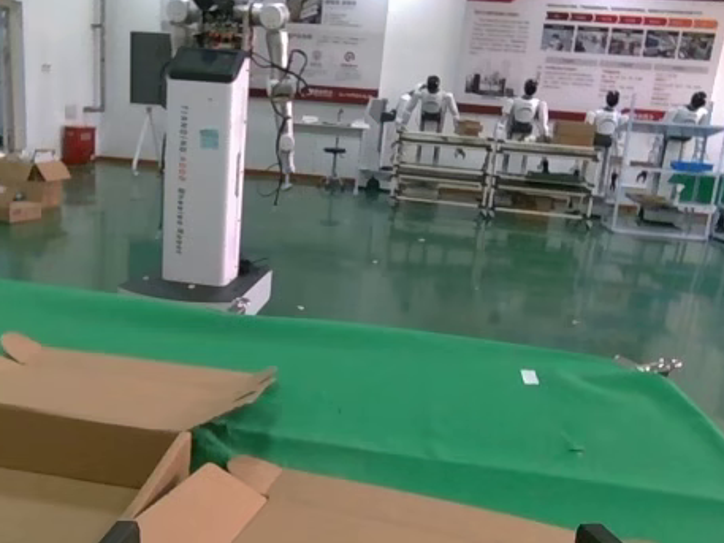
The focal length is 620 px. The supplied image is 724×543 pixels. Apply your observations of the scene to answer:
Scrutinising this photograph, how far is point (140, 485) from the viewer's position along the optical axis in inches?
17.69

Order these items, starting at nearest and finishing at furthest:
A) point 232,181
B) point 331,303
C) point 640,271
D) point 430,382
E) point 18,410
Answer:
1. point 18,410
2. point 430,382
3. point 232,181
4. point 331,303
5. point 640,271

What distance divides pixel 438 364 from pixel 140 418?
1.197 ft

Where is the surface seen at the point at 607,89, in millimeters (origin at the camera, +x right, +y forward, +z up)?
(2413, 6349, 1800)

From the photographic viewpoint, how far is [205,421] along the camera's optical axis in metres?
0.48

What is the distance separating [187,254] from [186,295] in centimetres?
19.3

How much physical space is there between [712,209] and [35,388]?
5.97 m

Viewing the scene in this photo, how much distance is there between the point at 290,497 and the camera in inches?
17.65

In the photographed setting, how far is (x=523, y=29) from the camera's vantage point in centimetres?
629.4

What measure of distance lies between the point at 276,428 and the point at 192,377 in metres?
0.13

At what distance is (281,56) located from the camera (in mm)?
2628

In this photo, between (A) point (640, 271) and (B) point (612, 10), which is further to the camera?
(B) point (612, 10)

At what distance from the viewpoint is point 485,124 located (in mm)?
6414

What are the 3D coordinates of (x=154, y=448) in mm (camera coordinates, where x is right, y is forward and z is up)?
(-153, 445, -131)

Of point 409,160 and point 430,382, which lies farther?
point 409,160

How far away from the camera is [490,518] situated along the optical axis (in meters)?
0.46

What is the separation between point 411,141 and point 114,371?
5521mm

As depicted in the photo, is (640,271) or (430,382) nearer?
(430,382)

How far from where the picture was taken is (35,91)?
611.8 cm

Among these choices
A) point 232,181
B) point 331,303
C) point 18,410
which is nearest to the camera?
point 18,410

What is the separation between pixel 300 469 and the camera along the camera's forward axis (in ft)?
1.64

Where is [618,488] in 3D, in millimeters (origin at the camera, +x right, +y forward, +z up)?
(207, 516, -176)

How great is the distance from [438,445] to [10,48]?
22.353 ft
